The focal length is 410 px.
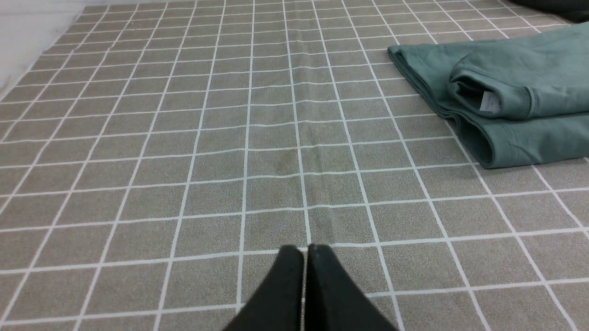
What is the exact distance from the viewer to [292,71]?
480 mm

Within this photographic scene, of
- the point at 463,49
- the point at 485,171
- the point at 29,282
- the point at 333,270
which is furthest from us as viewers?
the point at 463,49

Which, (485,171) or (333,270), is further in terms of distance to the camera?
(485,171)

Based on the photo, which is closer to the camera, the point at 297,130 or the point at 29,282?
the point at 29,282

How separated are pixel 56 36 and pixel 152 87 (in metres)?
0.218

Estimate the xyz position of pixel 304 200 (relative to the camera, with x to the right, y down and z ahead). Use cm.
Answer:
(0.6, 2.3, 31.7)

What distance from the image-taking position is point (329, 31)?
0.573 meters

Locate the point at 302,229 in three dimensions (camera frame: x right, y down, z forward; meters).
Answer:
(0.004, 0.042, 0.294)

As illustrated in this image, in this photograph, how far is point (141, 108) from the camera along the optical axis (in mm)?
420

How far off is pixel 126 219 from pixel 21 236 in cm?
7.1

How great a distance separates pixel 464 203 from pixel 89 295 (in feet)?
0.865

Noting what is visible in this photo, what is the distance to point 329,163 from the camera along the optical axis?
35.0 centimetres

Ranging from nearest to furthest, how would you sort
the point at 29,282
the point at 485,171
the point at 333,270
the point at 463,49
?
the point at 333,270
the point at 29,282
the point at 485,171
the point at 463,49

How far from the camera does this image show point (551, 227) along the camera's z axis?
296mm

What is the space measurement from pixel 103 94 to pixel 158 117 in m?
0.085

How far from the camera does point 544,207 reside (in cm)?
31.1

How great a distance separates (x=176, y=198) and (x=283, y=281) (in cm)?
24.3

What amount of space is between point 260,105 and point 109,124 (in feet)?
0.475

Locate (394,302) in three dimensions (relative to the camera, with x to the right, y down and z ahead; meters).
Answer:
(0.059, 0.079, 0.250)

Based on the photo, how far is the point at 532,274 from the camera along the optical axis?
266mm

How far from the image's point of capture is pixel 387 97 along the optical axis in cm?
43.5

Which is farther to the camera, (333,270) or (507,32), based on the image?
(507,32)

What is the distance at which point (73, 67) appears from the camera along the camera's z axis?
489 mm
